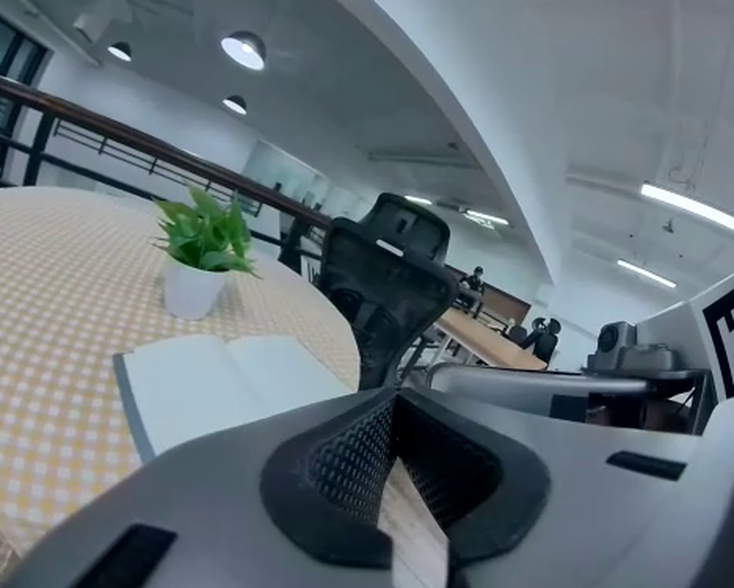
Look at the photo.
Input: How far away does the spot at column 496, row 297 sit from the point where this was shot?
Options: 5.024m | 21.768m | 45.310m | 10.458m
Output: 5.024m
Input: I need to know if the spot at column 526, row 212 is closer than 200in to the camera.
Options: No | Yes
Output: Yes
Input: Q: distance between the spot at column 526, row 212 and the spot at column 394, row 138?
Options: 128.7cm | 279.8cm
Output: 279.8cm
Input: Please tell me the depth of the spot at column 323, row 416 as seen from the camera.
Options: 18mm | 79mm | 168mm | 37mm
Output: 79mm
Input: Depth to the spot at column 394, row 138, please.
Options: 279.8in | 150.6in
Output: 150.6in
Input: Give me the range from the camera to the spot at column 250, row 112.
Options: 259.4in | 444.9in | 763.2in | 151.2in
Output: 151.2in
